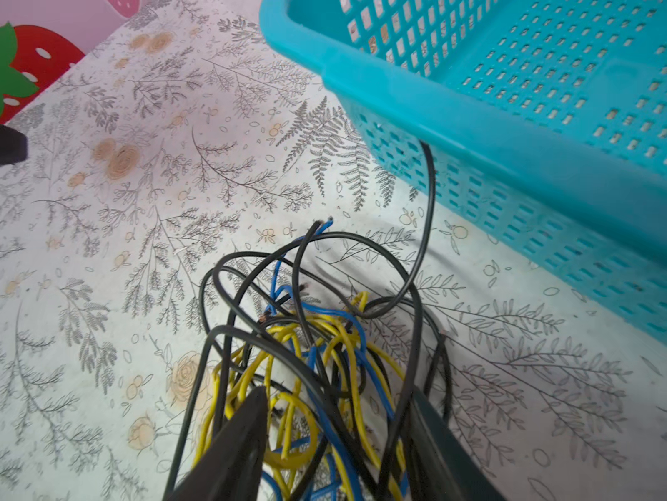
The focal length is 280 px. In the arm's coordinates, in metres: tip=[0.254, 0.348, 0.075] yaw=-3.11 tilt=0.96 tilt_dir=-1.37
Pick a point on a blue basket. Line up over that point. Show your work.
Blue basket: pixel (569, 105)
Where the gripper would land: (352, 402)
Offset right in the picture ≈ 0.146 m
Offset up in the picture ≈ 0.160 m
Picture right, in the arm's axes = (cos(yaw), sin(yaw)) = (cos(-3.11), sin(-3.11)) = (-1.000, -0.032)
Picture up, in the arm's axes = (-sin(yaw), cos(yaw)) = (0.032, -1.000)
Move = offset right × picture right + offset up × picture up = 0.146 × (-1.000, -0.032) + 0.160 × (0.032, -1.000) = (-0.141, -0.165) m
Goal = tip + move = (0.254, 0.348) + (-0.141, -0.165) = (0.113, 0.183) m
Length of the move = √((-0.141)² + (-0.165)²) = 0.217 m
Lined up before the move (within 0.02 m)? 0.217 ≥ 0.02, so no
